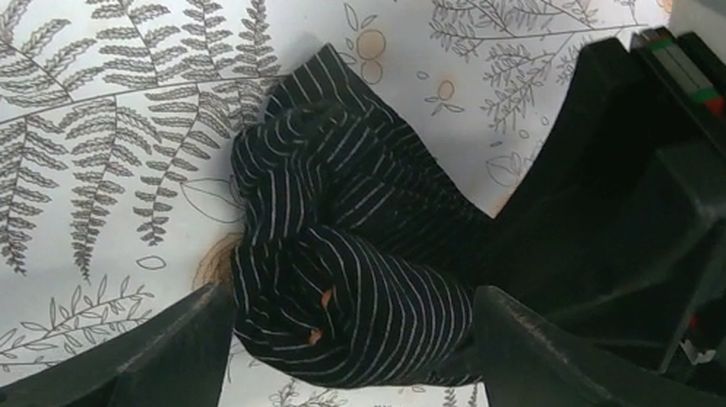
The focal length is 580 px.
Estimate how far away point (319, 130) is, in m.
0.190
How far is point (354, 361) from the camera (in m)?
0.178
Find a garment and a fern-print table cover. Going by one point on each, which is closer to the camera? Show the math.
Garment: at (357, 258), depth ≈ 18.1 cm
Fern-print table cover: at (100, 25), depth ≈ 16.0 cm
Comparison: 16.0 < 18.1
Closer to the camera: fern-print table cover
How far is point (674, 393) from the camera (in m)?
0.079
